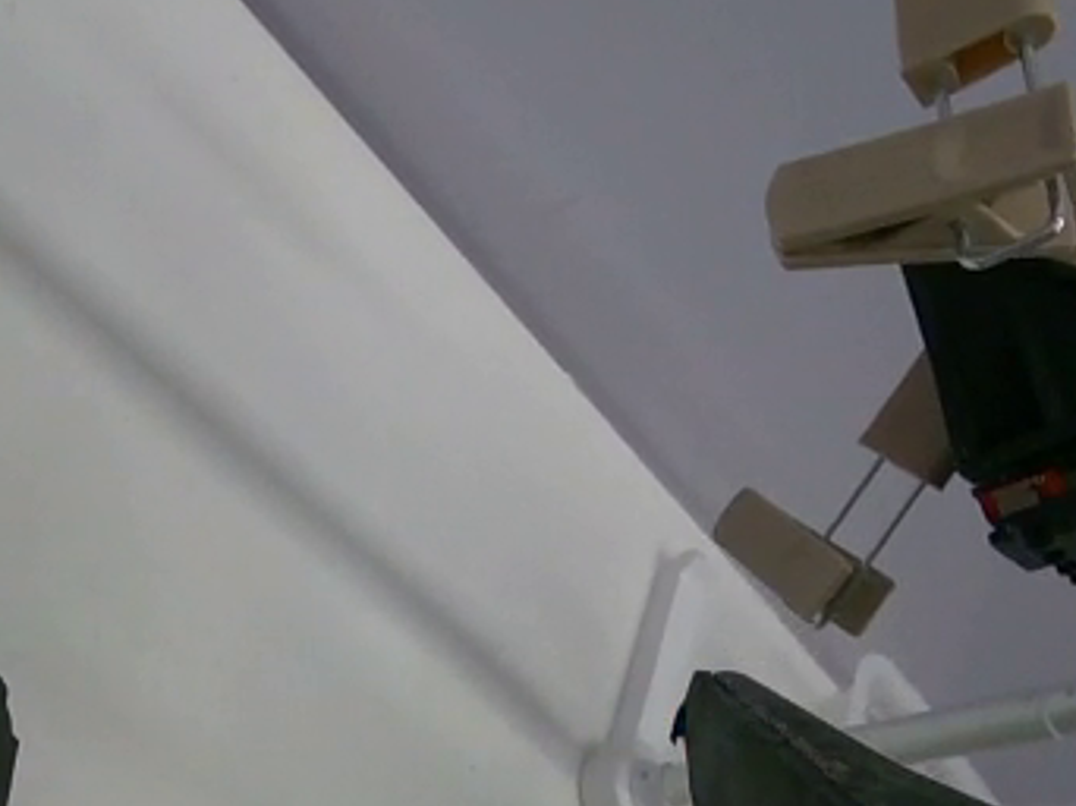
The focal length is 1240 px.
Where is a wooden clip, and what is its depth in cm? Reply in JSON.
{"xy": [860, 203], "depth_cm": 23.2}
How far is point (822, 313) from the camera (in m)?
0.717
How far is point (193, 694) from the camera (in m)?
0.527
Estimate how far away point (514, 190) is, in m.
0.715
